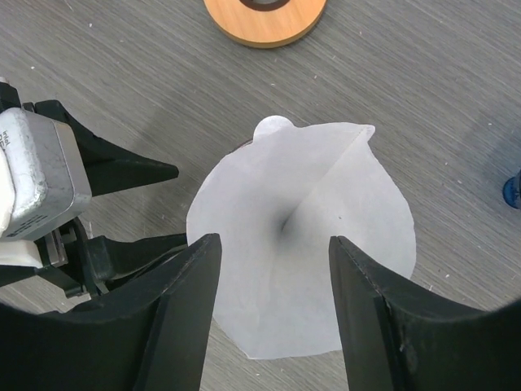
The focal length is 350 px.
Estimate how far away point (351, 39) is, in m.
0.346
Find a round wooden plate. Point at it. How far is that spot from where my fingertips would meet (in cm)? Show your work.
Where the fingertips would meet: pixel (272, 242), depth ≈ 14.9 cm
Round wooden plate: pixel (263, 24), depth ≈ 32.3 cm
Forward = object depth - fingertip depth = 32.3 - 14.9 = 17.4 cm
Right of the fingertips ≈ -1.2 cm
Down from the fingertips ≈ -18.0 cm
Distance = sqrt(forward^2 + right^2 + down^2) = sqrt(17.4^2 + (-1.2)^2 + (-18.0)^2) = 25.1 cm
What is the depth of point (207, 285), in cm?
11.9
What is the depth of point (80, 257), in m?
0.199
